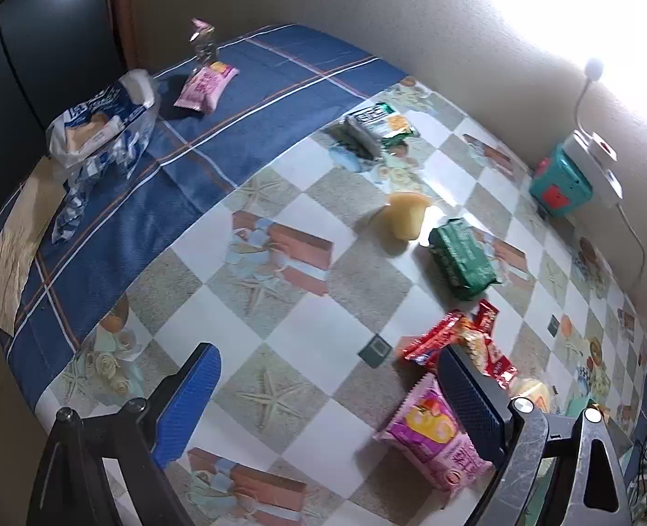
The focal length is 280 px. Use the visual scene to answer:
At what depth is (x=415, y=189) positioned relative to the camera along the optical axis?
0.289 meters

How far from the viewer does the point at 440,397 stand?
18.5cm

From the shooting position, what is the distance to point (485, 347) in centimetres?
19.0

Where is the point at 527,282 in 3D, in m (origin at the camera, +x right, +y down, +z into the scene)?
(0.241, 0.022, 0.273)

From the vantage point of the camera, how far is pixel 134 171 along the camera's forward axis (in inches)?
9.48

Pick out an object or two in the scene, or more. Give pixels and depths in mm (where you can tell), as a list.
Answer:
- bread bag [97,129]
- yellow cup [404,218]: 239 mm
- checked tablecloth [282,320]: 215 mm
- pink snack packet [430,431]: 166 mm
- green packet [462,258]: 237 mm

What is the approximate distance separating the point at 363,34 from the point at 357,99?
19.9cm

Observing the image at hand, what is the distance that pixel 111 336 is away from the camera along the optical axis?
181 mm

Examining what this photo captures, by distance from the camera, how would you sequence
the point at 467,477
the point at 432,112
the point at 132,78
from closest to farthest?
the point at 467,477
the point at 132,78
the point at 432,112

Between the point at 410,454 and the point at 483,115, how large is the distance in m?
0.474

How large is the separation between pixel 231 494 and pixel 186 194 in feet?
0.856

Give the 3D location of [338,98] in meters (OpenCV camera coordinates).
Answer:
(0.020, -0.219, 0.332)

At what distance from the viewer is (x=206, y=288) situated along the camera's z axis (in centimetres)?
21.3

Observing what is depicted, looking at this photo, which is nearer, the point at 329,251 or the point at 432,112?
the point at 329,251

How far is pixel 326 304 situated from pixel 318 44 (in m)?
0.458

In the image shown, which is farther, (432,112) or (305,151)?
(432,112)

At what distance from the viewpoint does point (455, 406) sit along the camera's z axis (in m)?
0.086

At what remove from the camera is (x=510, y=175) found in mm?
344
